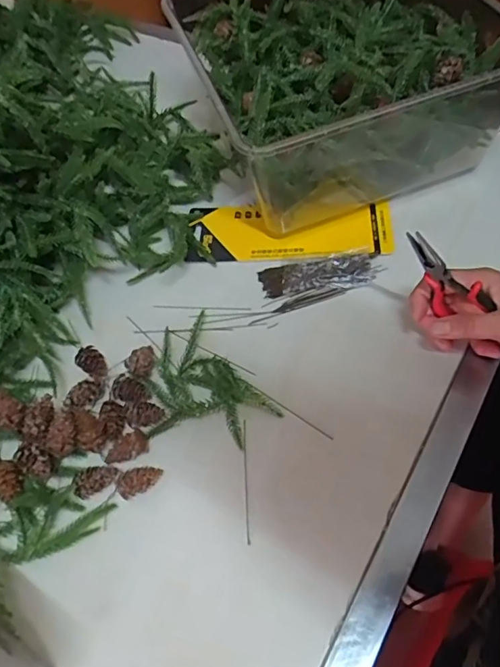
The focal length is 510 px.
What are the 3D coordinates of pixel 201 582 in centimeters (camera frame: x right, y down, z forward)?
(-3.6, 18.8, 39.3)

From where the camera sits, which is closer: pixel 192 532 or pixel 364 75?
pixel 192 532

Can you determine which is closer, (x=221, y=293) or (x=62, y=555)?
(x=62, y=555)

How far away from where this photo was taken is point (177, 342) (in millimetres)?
500

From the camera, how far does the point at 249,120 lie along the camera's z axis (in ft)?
1.575

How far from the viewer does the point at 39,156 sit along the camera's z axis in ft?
1.667

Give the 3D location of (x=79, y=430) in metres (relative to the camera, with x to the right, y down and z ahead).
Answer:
(-0.141, 0.080, 0.427)

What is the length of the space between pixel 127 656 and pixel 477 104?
590 mm

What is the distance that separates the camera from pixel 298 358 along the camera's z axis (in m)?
0.474

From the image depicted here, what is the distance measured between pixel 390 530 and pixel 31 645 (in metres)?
0.277

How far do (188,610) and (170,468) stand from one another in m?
0.106

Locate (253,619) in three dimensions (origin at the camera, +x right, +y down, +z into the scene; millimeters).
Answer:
(2, 209, 380)

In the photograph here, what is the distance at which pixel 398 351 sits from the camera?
0.466 meters

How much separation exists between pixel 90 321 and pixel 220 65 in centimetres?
32.8

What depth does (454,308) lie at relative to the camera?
1.480 ft

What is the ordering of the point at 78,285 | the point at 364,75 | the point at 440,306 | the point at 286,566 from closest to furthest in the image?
the point at 286,566, the point at 440,306, the point at 364,75, the point at 78,285

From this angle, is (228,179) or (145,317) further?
(228,179)

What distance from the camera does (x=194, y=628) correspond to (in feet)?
1.246

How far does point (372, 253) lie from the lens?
51.5 centimetres

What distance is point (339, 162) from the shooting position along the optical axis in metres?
0.490

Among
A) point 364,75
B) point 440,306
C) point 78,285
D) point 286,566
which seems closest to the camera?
point 286,566

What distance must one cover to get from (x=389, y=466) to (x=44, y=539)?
28.0 centimetres

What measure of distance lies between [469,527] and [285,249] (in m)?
0.553
